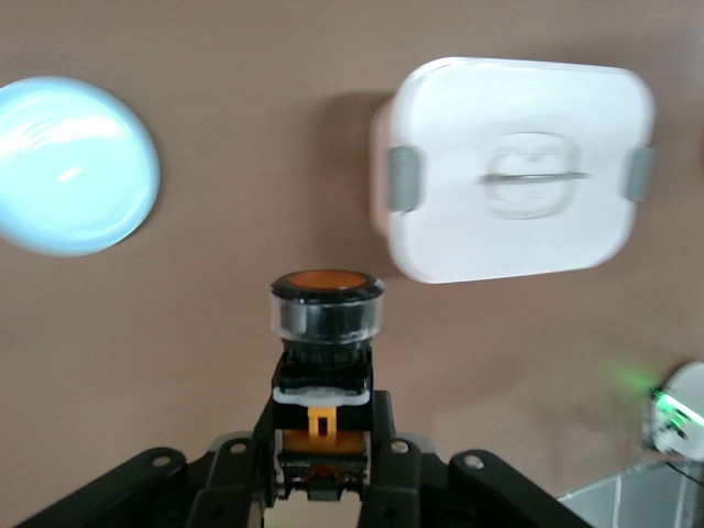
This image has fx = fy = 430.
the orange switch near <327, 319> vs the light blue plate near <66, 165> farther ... light blue plate
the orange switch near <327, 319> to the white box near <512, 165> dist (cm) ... 41.4
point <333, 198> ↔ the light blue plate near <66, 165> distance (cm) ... 31.6
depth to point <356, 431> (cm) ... 12.6
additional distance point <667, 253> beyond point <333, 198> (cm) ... 21.3
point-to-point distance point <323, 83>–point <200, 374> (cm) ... 42.7
